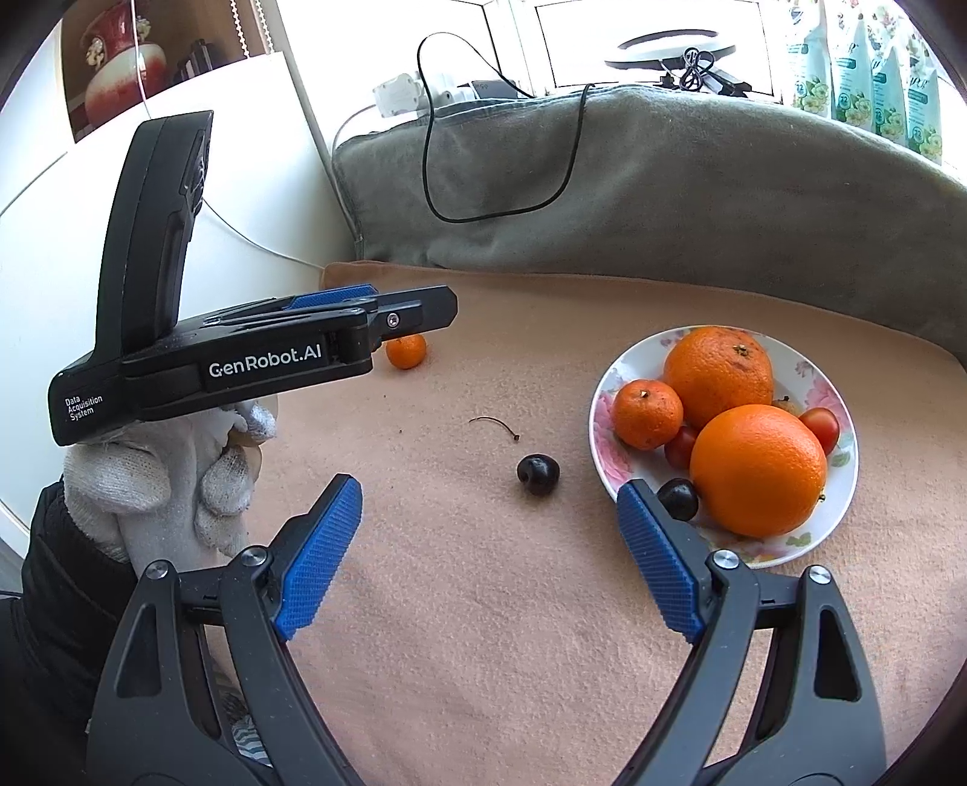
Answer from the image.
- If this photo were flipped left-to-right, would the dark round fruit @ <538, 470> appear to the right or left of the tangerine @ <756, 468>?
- right
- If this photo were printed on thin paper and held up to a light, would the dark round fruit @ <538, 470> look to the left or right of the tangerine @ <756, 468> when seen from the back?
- right
